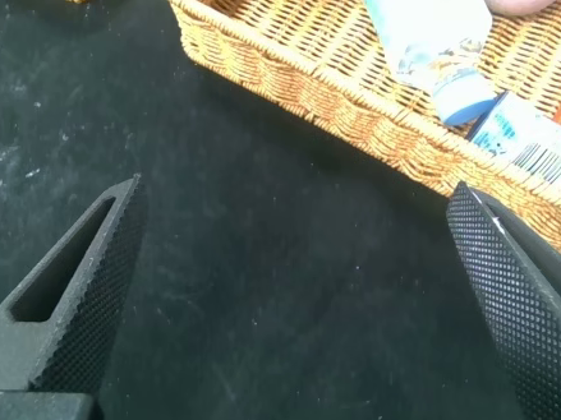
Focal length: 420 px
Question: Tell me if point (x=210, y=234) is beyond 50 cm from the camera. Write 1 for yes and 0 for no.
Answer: 0

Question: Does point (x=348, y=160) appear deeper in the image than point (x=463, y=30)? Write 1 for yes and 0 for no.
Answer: 1

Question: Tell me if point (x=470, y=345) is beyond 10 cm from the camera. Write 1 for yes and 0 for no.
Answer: 1

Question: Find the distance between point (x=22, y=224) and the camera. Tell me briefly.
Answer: Roughly 29.7 cm.

